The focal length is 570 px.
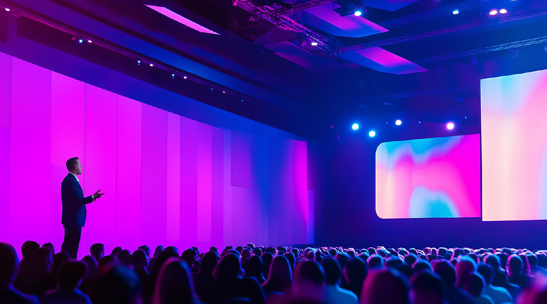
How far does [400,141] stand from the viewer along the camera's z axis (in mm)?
18736

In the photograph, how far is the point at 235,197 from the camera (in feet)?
53.7

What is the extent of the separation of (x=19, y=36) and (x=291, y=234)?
10.6 m

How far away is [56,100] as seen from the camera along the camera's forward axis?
37.4 ft

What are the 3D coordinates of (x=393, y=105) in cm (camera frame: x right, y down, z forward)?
(381, -147, 1815)

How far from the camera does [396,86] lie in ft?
55.5

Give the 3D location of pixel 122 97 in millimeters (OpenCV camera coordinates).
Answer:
(-3497, -1257, 13092)

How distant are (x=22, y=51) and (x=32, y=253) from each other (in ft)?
19.0

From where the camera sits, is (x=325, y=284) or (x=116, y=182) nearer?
(x=325, y=284)

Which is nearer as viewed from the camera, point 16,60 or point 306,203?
point 16,60

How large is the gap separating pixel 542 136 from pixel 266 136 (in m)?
7.75

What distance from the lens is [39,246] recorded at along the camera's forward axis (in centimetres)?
695

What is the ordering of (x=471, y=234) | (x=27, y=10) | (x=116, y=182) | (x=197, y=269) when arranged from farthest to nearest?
(x=471, y=234), (x=116, y=182), (x=27, y=10), (x=197, y=269)

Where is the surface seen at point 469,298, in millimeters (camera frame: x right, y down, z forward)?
(1433, 1072, 4206)

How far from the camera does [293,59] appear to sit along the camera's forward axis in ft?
51.6

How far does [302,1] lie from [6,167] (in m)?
6.57

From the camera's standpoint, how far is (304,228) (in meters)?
18.7

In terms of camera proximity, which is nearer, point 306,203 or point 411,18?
point 411,18

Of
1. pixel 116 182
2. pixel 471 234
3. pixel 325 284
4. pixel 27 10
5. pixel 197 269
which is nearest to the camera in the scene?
pixel 325 284

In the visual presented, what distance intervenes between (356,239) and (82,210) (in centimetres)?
1237

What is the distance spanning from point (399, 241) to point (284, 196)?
3929 mm

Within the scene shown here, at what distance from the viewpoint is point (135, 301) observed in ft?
7.15

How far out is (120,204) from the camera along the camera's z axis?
12839mm
